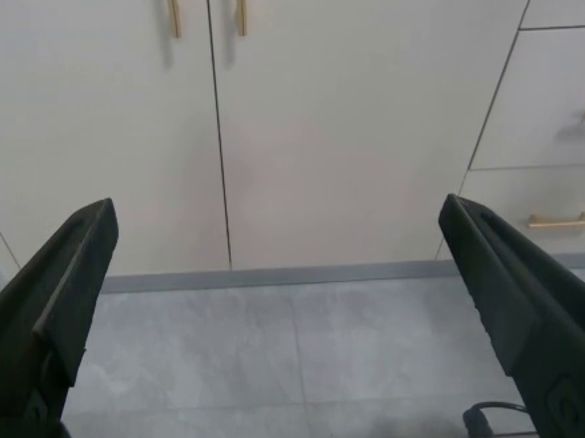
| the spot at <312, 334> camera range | 86.1 centimetres |
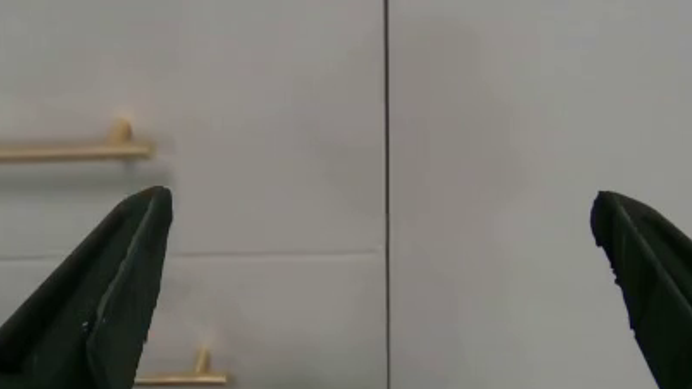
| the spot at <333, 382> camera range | 51.6 centimetres |
